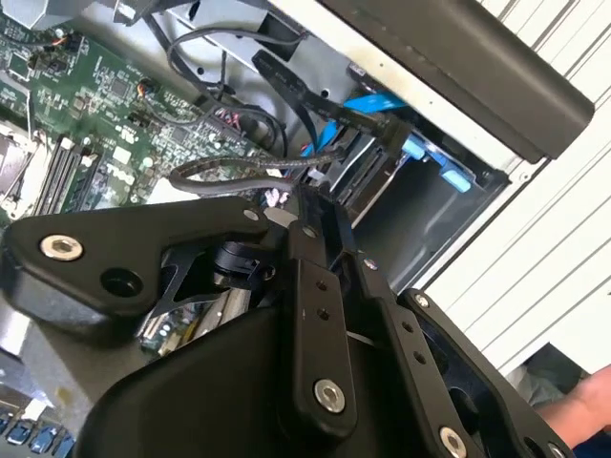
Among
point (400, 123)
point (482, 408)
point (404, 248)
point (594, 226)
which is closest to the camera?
point (482, 408)

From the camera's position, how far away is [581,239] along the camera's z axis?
0.382 metres

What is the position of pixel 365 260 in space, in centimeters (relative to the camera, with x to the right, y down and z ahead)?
(2.1, 1.1, 12.9)

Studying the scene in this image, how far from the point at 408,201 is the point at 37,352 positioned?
25.1 centimetres

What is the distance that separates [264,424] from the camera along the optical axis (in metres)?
0.064

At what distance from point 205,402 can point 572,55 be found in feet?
1.253

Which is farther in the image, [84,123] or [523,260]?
[523,260]

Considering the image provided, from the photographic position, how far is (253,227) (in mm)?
111

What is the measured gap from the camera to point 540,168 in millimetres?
181

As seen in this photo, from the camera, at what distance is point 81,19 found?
301 mm

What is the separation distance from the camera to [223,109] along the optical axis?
0.309m

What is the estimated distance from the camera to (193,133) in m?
0.327

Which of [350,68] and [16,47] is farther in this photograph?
[16,47]

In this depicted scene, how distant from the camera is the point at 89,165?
0.324 m

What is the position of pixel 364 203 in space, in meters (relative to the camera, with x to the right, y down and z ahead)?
(0.034, -0.013, 0.212)

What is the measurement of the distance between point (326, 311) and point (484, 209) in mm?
143

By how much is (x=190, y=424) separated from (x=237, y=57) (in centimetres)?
21.6

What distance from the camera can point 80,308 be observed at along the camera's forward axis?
0.207 ft

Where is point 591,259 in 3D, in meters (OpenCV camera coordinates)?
(0.301, 0.033, 0.392)

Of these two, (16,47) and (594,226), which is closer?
(16,47)

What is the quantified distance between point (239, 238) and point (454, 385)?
72 mm

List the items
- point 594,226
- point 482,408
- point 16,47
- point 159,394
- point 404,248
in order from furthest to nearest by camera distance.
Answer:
1. point 594,226
2. point 16,47
3. point 404,248
4. point 482,408
5. point 159,394

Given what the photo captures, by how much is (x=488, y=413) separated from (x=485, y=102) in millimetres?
133
